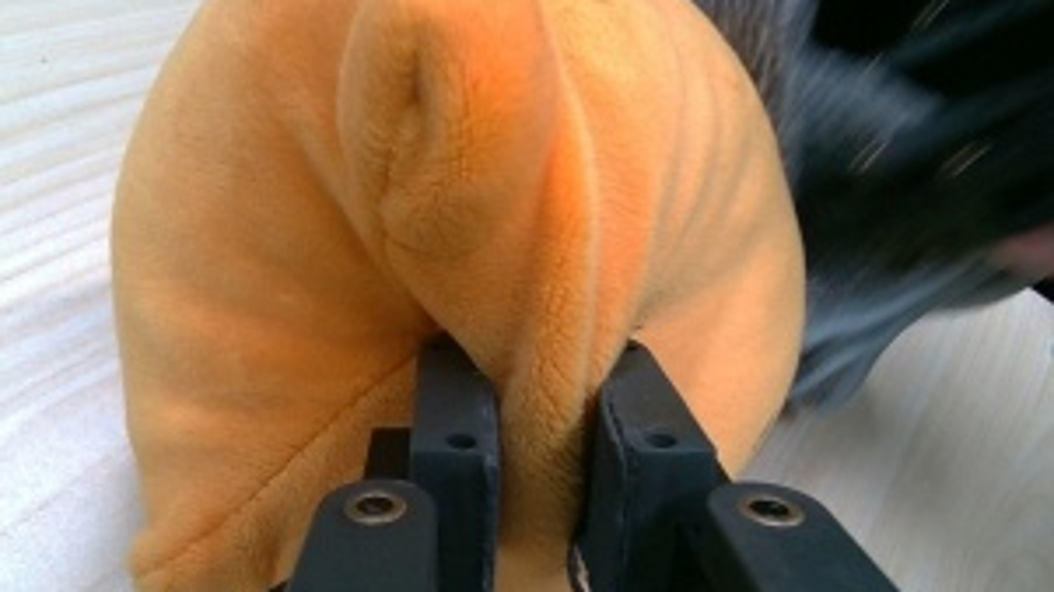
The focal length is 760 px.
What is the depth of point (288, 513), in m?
0.107
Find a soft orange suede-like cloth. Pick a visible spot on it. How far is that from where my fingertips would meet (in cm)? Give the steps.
Where the fingertips would meet: at (527, 404), depth ≈ 11.4 cm
Soft orange suede-like cloth: at (453, 152), depth ≈ 7.6 cm
Ahead = object depth - fingertip depth = 7.6 - 11.4 = -3.8 cm
Right of the fingertips ≈ -1.0 cm
Down from the fingertips ≈ -2.8 cm
Straight-line distance = √(ahead² + right² + down²) = √((-3.8)² + (-1.0)² + (-2.8)²) = 4.8 cm
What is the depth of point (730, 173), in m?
0.101
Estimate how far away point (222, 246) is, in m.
0.095
